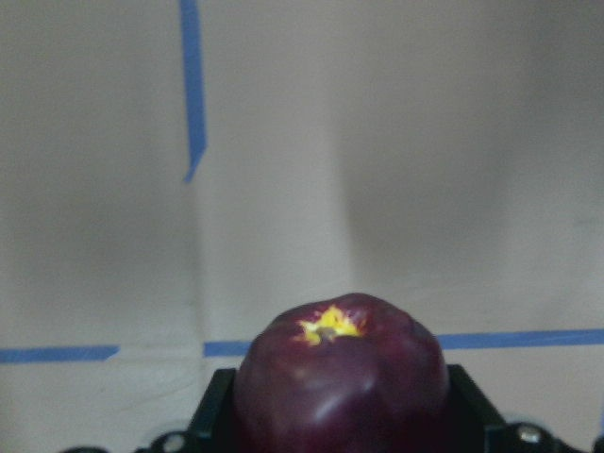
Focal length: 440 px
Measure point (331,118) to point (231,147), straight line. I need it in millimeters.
54mm
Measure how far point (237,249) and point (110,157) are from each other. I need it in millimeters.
83mm
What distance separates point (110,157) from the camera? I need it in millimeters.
233mm
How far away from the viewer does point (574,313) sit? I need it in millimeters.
248mm
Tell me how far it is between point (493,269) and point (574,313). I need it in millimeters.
55mm
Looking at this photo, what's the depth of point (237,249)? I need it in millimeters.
243mm
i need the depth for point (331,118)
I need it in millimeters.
226mm
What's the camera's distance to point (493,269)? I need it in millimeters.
243mm
